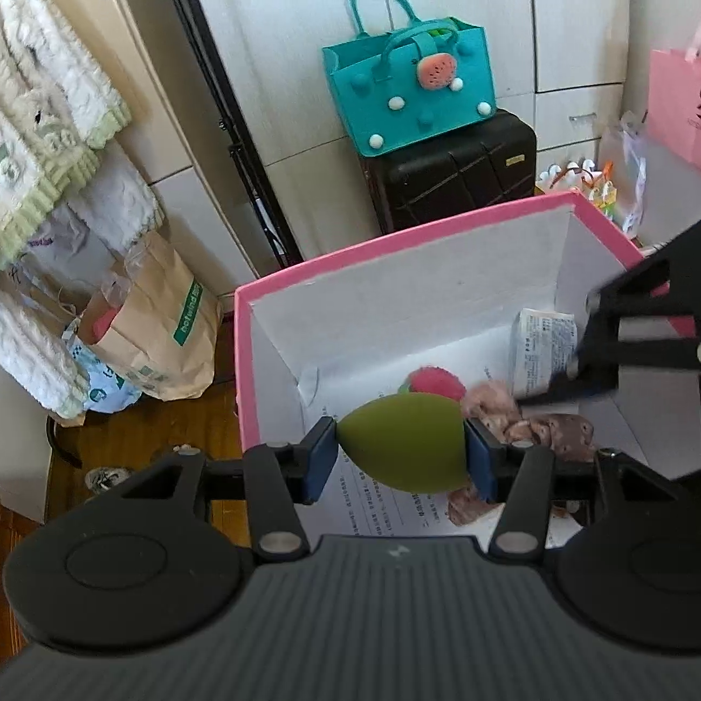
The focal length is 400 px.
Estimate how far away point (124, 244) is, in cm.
79.5
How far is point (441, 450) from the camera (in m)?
0.14
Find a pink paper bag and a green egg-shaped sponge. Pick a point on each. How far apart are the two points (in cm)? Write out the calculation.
Pink paper bag: pixel (700, 98), depth ≈ 59.0 cm
Green egg-shaped sponge: pixel (407, 441), depth ≈ 14.4 cm
Offset in the image plane ≈ 88.9 cm
Depth offset = 59.0 − 14.4 = 44.6 cm
Straight-line distance = √(offset in the image plane² + depth offset²) = √(88.9² + 44.6²) = 99.5 cm
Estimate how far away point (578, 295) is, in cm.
24.5
